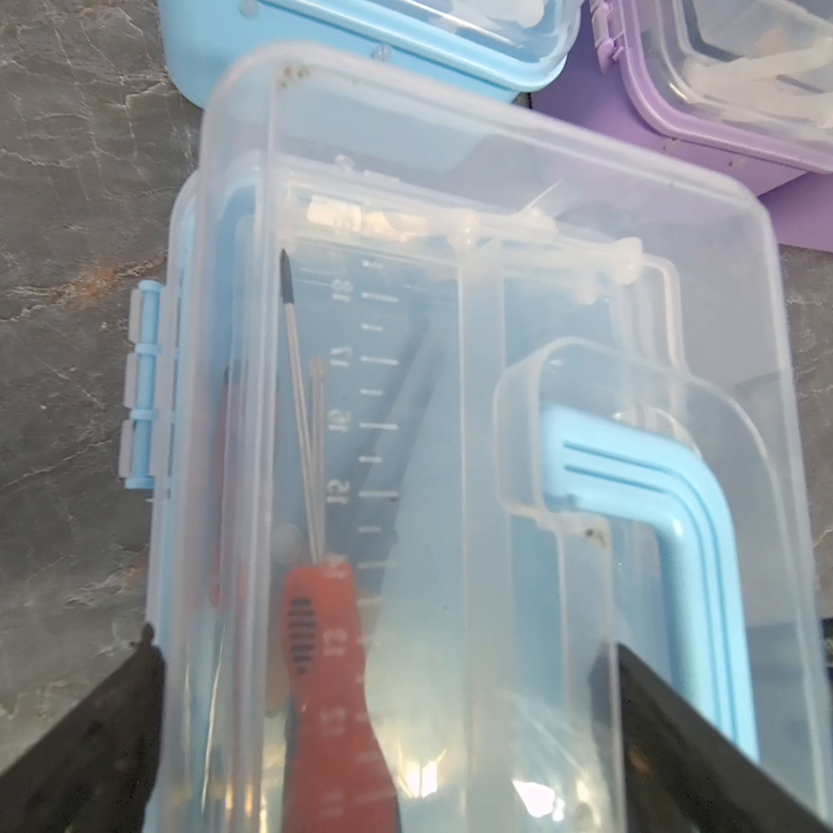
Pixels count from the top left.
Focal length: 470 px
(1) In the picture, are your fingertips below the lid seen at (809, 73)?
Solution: yes
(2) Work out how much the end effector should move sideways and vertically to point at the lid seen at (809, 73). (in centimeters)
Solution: 19.0 to the right / 11.9 up
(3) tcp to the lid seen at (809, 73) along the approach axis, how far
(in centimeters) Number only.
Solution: 17.6
